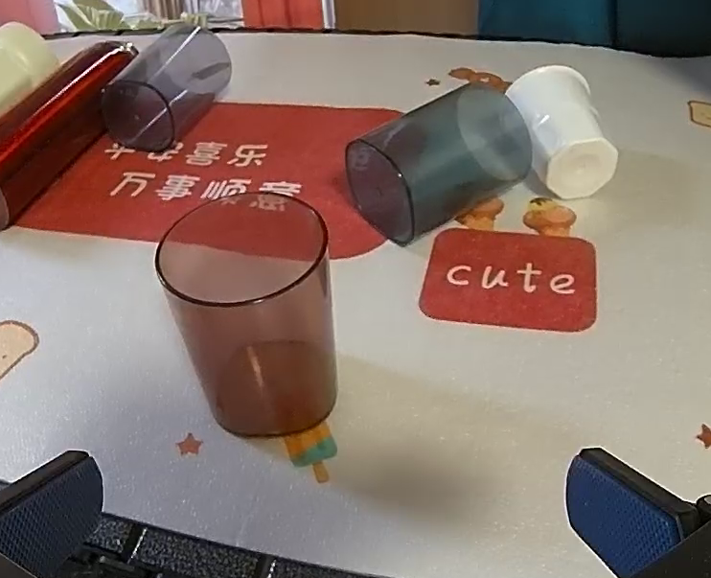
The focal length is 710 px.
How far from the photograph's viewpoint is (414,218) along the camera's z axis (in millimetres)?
384

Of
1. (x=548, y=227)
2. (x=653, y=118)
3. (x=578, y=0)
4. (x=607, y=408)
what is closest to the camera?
(x=607, y=408)

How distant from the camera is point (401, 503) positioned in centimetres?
29.0

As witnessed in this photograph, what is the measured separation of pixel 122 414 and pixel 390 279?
159 mm

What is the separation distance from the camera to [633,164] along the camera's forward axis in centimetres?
45.9

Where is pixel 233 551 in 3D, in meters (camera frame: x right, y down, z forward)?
(-0.050, 0.108, 0.279)

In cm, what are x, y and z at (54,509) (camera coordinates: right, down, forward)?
(-4.9, 3.6, 10.6)

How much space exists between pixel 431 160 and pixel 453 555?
208 mm

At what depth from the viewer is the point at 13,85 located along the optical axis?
19.86 inches

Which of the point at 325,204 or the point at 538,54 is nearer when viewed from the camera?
the point at 325,204

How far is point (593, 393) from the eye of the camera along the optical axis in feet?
1.06

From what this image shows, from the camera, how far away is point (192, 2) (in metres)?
0.88

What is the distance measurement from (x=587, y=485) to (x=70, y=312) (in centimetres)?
34.0

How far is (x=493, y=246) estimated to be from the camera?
0.41 m

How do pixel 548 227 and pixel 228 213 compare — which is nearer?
pixel 228 213

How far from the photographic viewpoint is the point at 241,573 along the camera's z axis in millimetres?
272

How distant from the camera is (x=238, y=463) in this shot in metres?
0.31

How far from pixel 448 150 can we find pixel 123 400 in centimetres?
21.8

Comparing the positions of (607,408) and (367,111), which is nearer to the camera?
(607,408)

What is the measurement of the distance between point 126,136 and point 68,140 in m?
0.04

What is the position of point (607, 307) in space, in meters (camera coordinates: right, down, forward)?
(0.133, 0.010, 0.362)

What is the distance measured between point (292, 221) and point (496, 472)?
13.7 centimetres

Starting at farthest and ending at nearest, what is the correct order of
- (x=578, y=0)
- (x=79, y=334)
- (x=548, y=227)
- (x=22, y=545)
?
(x=578, y=0), (x=548, y=227), (x=79, y=334), (x=22, y=545)
